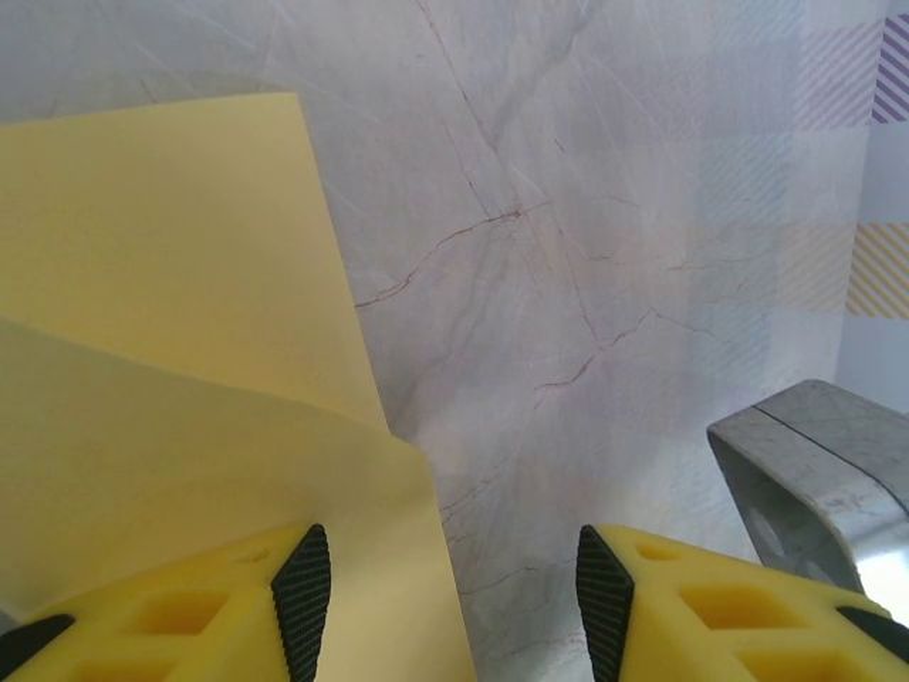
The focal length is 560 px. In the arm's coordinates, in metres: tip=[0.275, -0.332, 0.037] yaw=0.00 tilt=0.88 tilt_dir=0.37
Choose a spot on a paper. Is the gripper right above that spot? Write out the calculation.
Paper: pixel (191, 411)
Going straight down, the gripper lands at: (368, 515)
Offset right in the picture ≈ -0.031 m
Offset up in the picture ≈ 0.028 m
Picture right, in the arm's axes = (cos(yaw), sin(yaw)) = (cos(0.00), sin(0.00)) = (1.000, 0.000)
Picture up, in the arm's axes = (-sin(yaw), cos(yaw)) = (0.000, 1.000)
Move = offset right × picture right + offset up × picture up = -0.031 × (1.000, 0.000) + 0.028 × (0.000, 1.000) = (-0.031, 0.028) m
Goal = tip + move = (0.275, -0.332) + (-0.031, 0.028) = (0.244, -0.304) m
Length of the move = √((-0.031)² + 0.028²) = 0.042 m
Lined up (within 0.02 m)? 0.042 ≥ 0.02, so no
